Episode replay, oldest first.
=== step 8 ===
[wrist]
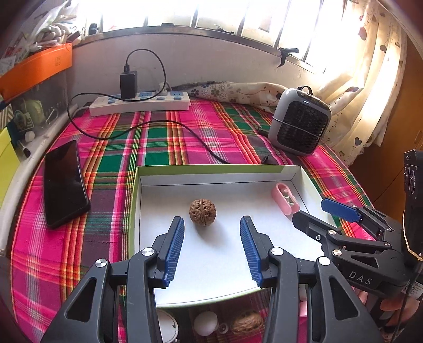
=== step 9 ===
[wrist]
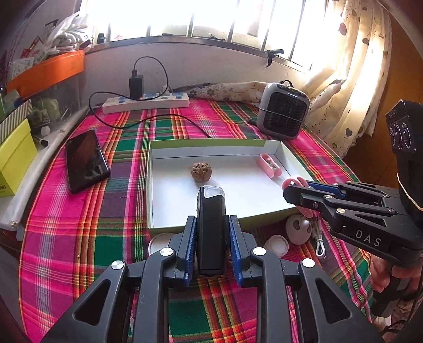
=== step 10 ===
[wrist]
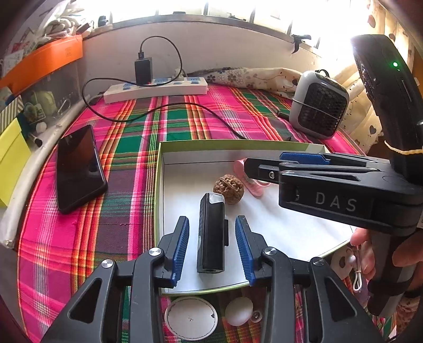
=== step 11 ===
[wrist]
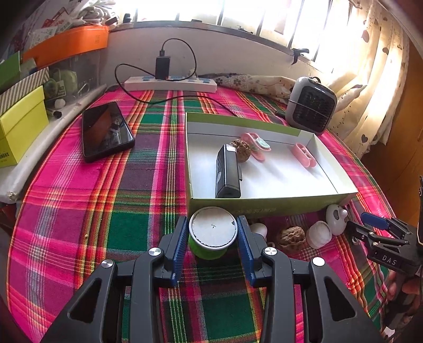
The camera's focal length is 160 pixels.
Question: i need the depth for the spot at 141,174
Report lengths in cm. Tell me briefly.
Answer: About 16.8 cm.

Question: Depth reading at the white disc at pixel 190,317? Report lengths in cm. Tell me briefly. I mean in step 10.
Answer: I'd say 7.5 cm.

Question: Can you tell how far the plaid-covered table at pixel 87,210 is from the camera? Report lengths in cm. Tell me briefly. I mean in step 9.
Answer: 16.6 cm or so.

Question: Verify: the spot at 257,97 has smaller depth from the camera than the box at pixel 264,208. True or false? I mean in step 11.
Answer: False.

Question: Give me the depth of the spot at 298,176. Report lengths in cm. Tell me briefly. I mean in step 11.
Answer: 21.4 cm.

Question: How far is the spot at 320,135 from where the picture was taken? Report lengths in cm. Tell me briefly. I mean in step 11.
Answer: Its depth is about 37.1 cm.

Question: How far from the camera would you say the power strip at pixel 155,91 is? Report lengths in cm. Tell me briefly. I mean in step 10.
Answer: Its depth is about 31.7 cm.

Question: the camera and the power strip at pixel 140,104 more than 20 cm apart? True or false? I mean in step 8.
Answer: True.

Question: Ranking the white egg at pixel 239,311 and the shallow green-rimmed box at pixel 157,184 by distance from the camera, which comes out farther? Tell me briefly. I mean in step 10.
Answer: The shallow green-rimmed box is further.

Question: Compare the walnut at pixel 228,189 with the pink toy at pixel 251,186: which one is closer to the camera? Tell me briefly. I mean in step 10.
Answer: The walnut sits closer.

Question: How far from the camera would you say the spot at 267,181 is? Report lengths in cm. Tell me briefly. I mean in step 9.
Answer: Approximately 25.5 cm.

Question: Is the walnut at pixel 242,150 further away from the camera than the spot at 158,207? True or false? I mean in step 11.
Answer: True.

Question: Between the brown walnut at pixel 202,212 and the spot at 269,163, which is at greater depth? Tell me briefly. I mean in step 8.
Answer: It would be the spot at 269,163.

